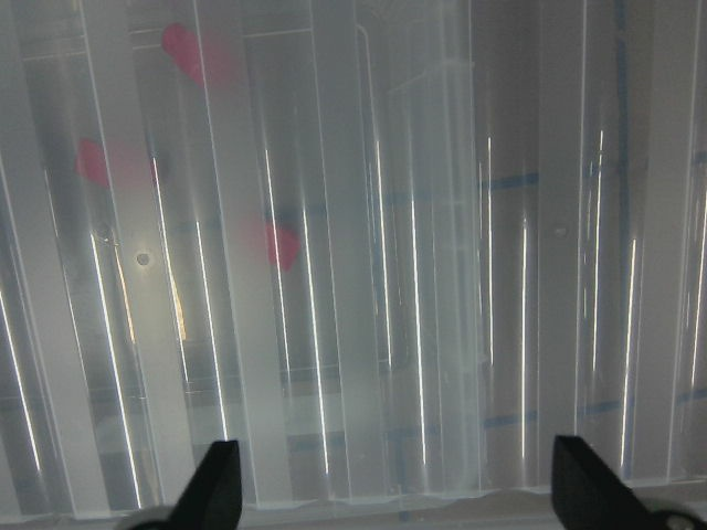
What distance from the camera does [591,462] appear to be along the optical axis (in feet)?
0.413

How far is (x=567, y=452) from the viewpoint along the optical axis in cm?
13.6
